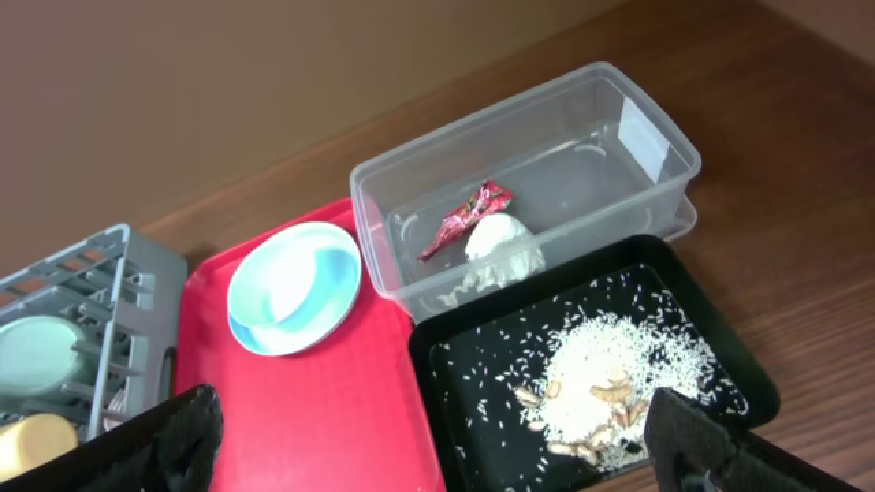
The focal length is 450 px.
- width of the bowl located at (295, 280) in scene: 181 millimetres.
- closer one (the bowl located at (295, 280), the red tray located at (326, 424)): The red tray.
